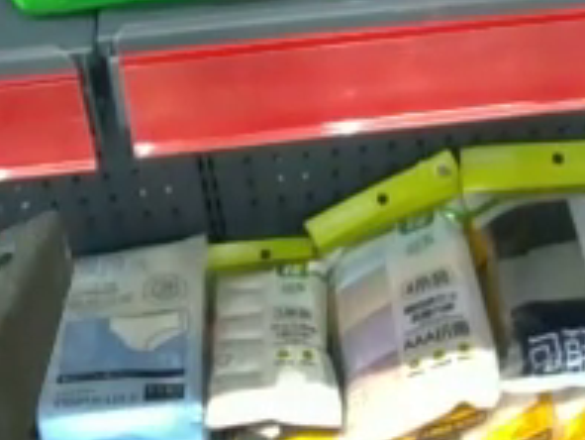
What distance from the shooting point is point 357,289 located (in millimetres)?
746

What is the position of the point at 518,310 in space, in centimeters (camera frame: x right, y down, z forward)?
(15.7, 6.4, 66.7)

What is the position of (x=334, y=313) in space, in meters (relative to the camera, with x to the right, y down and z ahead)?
(0.033, 0.075, 0.760)

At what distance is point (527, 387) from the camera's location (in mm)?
633

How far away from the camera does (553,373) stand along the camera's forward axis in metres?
0.62

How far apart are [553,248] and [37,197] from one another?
406mm

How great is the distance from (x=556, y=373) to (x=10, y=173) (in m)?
0.38

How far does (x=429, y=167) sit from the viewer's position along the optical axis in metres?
0.76

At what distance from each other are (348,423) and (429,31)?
0.38 metres

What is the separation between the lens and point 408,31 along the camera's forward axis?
37.7cm

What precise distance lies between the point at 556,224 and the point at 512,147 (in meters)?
0.08

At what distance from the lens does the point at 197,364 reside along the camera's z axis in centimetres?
71.3

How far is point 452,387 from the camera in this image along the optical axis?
0.65m

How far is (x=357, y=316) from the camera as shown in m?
0.73

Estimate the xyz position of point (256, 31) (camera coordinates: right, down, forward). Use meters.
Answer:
(-0.013, -0.071, 0.376)

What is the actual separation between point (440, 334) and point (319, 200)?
0.17 meters

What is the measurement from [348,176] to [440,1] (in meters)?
0.41

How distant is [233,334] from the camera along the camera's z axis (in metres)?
0.74
